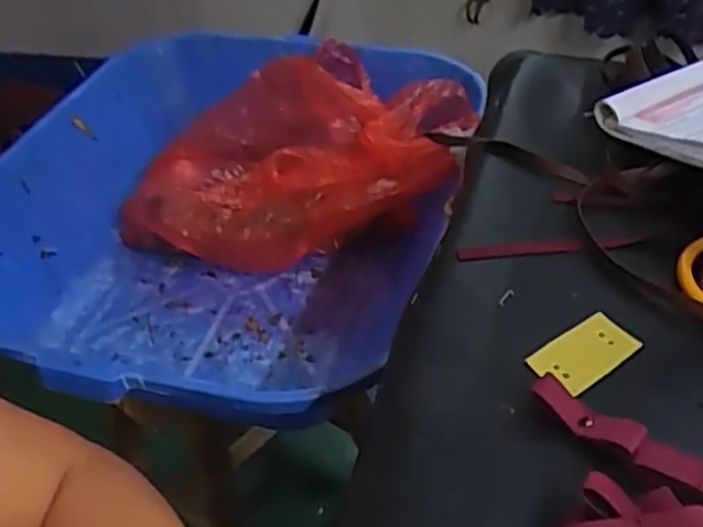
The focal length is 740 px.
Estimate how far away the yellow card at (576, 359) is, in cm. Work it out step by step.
Edges: (540, 376), (615, 323)
True size: about 5.7 cm
Size in pixels = sqrt((615 - 540)^2 + (376 - 323)^2) = 92 px
Distance = focal length * true size / size in pixels = 740 * 5.7 / 92 = 45.8 cm
